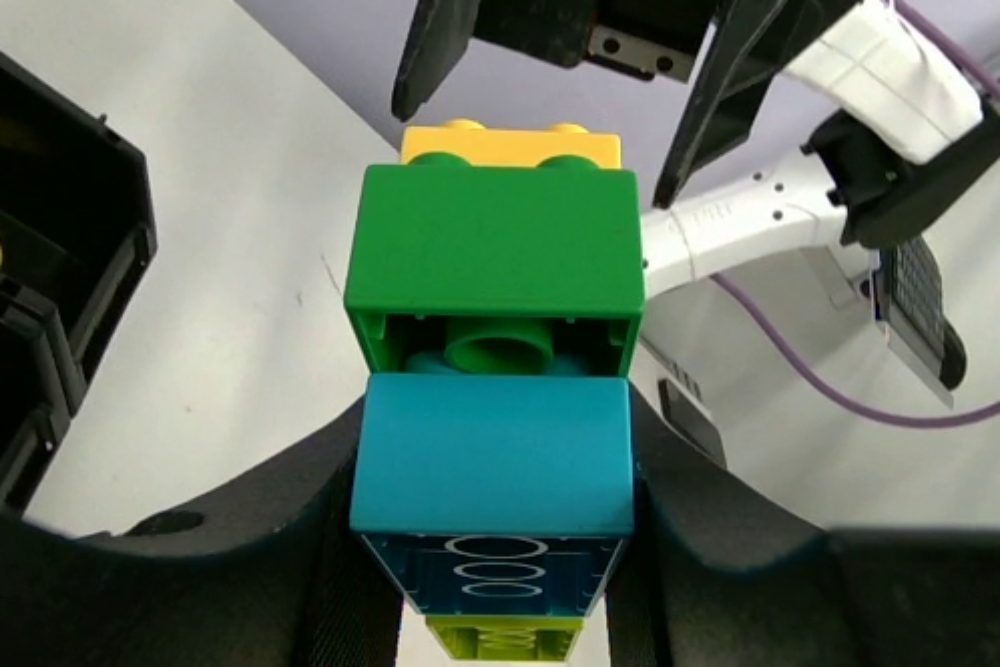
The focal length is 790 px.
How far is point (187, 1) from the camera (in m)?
0.623
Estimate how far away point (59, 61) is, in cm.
48.1
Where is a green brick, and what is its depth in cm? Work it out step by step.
Location: (509, 246)
Opposite edges: (350, 266), (641, 271)
Size in the image = √((641 - 350)² + (271 - 266)²) = 291 px
True size ≈ 3.3 cm
Distance = focal length · true size / size in the image = 790 · 3.3 / 291 = 9.0 cm
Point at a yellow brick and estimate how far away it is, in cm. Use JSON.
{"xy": [486, 147], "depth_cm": 11.0}
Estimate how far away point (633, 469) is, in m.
0.095
